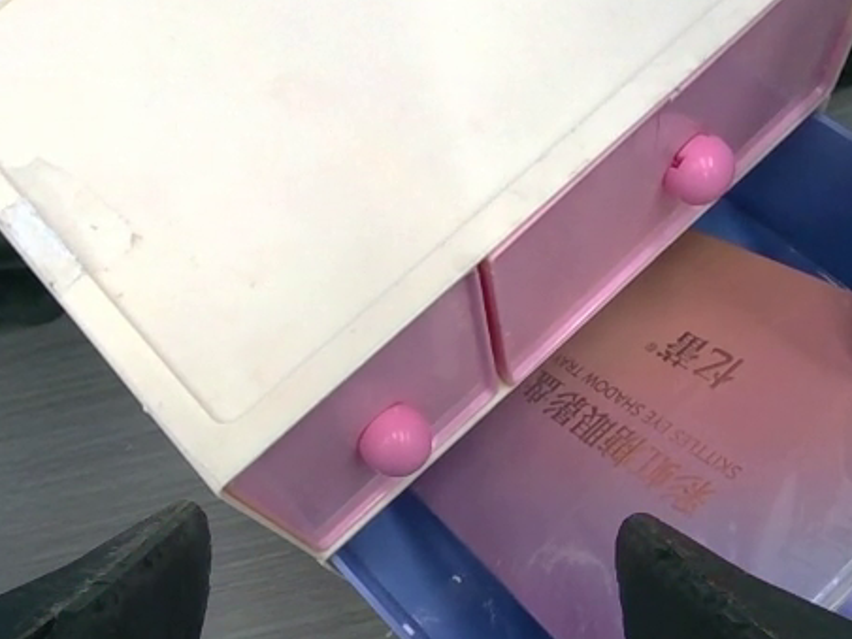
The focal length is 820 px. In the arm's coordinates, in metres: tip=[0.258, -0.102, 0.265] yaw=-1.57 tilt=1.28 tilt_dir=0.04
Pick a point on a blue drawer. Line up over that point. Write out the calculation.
Blue drawer: pixel (834, 212)
Where the gripper would land: (422, 555)
Error right in the image ≈ 0.143 m
Error up in the image ≈ 0.153 m
Image right, in the arm's axes = (cos(yaw), sin(yaw)) = (cos(-1.57), sin(-1.57)) = (0.001, -1.000)
Image up, in the arm's axes = (-sin(yaw), cos(yaw)) = (1.000, 0.001)
Move = error right · image right + error up · image up = 0.143 · (0.001, -1.000) + 0.153 · (1.000, 0.001) = (0.153, -0.143) m
Target = tip + move = (0.258, -0.102) + (0.153, -0.143) = (0.411, -0.245) m
Length of the move = √(0.153² + (-0.143)²) = 0.209 m
Lined up before moving (within 0.02 m)? 0.209 ≥ 0.02, so no
